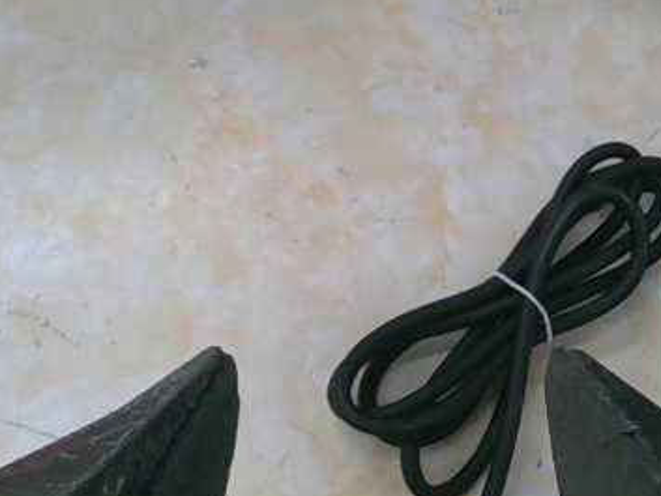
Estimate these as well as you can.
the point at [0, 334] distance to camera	32.2 centimetres
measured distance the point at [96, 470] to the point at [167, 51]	30.6 centimetres
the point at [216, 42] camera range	37.5 centimetres
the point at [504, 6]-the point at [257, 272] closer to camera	The point at [257, 272]
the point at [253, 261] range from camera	33.1 centimetres
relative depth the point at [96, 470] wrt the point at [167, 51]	-28.1 centimetres
